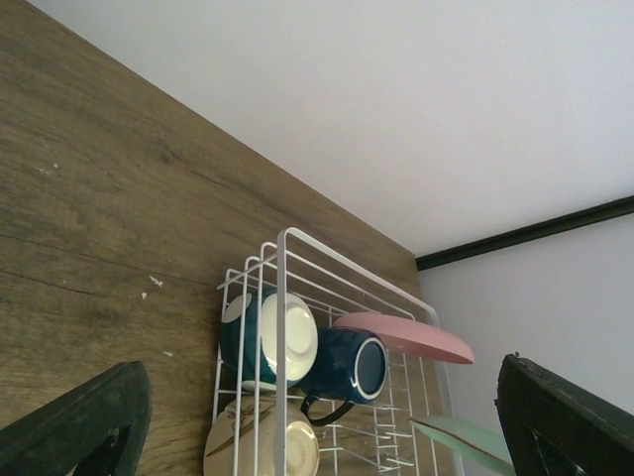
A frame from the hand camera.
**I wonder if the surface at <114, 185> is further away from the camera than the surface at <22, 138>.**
Yes.

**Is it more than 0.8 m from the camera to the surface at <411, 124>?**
No.

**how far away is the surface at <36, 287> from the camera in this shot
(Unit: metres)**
0.295

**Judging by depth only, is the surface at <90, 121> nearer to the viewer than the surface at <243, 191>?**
Yes.

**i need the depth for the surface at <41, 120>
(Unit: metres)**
0.335

